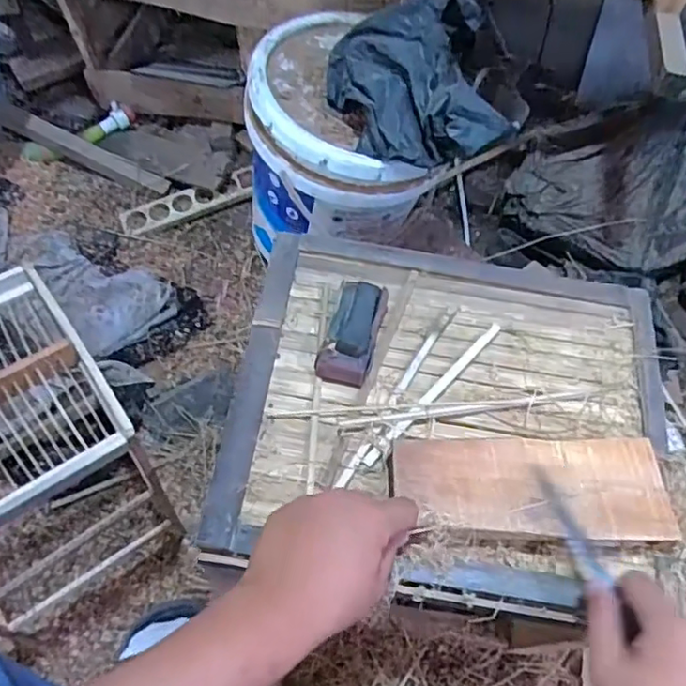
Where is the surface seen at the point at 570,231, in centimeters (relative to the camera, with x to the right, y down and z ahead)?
(42.5, -20.9, 110.8)

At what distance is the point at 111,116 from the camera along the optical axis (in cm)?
118.0

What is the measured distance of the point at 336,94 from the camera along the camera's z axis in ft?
2.61

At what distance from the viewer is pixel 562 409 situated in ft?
1.83

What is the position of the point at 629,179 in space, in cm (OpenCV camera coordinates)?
(54.0, -30.8, 111.4)

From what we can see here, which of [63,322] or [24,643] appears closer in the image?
[63,322]

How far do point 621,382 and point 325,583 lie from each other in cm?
37.5

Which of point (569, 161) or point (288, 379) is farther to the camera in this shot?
point (569, 161)

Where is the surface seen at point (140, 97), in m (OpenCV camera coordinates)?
(-0.415, -0.504, 1.225)

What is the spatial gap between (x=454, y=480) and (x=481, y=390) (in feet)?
0.36

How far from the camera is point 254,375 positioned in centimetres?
54.8

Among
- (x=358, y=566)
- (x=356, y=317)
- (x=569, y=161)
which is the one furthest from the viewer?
(x=569, y=161)

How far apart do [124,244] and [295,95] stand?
17.60 inches

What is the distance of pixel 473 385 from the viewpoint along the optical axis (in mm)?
571

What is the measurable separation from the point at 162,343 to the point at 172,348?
1.6cm

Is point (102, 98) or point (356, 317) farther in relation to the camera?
point (102, 98)

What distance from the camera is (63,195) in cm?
109.7

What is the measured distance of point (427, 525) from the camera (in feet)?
1.50

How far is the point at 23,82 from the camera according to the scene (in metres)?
1.27

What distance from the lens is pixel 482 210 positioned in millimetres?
1214

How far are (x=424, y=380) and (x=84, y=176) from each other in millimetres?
891

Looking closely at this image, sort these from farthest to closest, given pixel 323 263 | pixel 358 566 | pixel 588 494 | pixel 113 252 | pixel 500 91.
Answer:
pixel 500 91 > pixel 113 252 > pixel 323 263 > pixel 588 494 > pixel 358 566

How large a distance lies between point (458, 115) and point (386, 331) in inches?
11.81
